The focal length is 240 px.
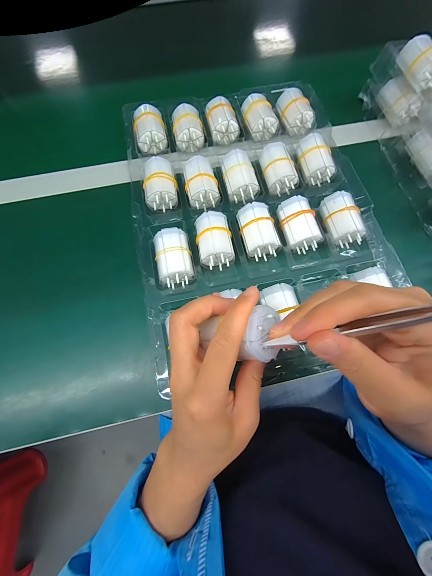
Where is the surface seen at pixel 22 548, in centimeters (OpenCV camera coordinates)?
(-49.7, 67.0, 61.2)

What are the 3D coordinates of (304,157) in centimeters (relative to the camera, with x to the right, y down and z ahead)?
(11.5, -16.9, 31.0)

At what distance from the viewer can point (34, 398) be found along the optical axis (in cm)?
24.3

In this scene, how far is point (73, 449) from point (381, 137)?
1.031 m

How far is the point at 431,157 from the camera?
30.4 cm

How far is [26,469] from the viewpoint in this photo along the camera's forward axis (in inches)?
26.61

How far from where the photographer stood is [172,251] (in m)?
0.259

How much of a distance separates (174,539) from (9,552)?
76.1 centimetres

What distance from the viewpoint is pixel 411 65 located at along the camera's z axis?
0.310 meters

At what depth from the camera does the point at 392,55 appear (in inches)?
12.72

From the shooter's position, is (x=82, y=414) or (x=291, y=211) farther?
(x=291, y=211)

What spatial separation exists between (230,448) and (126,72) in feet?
5.743

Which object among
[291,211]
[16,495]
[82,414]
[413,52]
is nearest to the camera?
[82,414]

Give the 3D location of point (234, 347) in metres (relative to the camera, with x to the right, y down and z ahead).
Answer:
(0.011, 0.037, 0.148)

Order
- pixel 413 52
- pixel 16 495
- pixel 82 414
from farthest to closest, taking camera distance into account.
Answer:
pixel 16 495
pixel 413 52
pixel 82 414

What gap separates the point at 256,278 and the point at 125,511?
24.7 cm

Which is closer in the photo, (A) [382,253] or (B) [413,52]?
(A) [382,253]

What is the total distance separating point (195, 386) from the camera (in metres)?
0.147

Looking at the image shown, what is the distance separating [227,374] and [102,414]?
6.65 inches

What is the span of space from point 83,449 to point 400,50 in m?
1.105

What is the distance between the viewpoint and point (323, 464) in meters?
0.215

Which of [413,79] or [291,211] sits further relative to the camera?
[413,79]

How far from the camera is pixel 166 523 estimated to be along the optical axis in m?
0.180
